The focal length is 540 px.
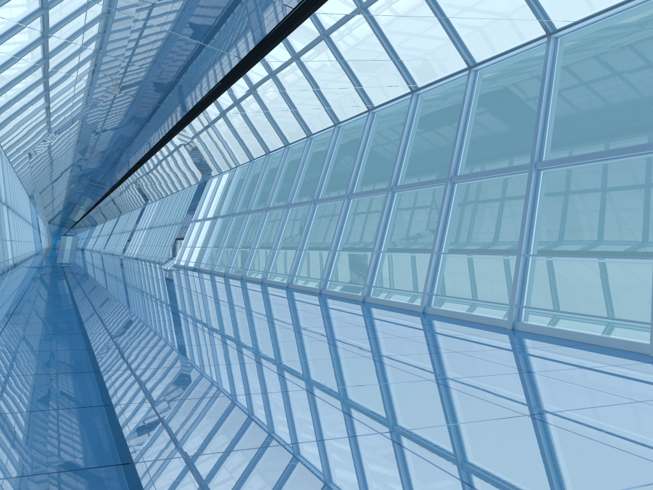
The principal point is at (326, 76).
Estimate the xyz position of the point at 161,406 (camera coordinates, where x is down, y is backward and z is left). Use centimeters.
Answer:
(191, -313, 95)

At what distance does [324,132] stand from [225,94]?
727cm

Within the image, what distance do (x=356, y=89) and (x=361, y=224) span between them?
27.8m

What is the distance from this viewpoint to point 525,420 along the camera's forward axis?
309cm

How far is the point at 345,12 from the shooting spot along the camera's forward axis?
21.3 feet

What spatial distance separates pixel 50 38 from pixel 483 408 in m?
8.30

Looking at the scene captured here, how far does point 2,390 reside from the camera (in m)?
3.35

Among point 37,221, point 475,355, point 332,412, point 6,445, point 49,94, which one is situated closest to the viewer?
point 6,445

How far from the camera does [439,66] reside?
33.5ft

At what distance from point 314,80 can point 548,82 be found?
12.9ft

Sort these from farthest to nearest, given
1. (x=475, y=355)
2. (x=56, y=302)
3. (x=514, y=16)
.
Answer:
(x=56, y=302) > (x=514, y=16) > (x=475, y=355)

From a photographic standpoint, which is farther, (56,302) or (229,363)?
(56,302)

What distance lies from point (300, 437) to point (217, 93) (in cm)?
797

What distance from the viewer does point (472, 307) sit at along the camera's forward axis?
4290 centimetres

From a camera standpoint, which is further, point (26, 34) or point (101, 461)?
point (26, 34)

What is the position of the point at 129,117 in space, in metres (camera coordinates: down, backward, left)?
(0.95, -12.65, 4.62)

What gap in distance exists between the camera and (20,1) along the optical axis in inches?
305

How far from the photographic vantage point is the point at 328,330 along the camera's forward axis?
6.46 m

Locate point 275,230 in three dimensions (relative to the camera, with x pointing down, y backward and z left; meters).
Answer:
(9.65, -33.85, 3.18)

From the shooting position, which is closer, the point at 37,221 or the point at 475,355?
the point at 475,355

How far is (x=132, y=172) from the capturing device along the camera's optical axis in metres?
21.7

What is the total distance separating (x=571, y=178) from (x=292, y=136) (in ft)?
142

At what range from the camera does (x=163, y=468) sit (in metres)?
2.25
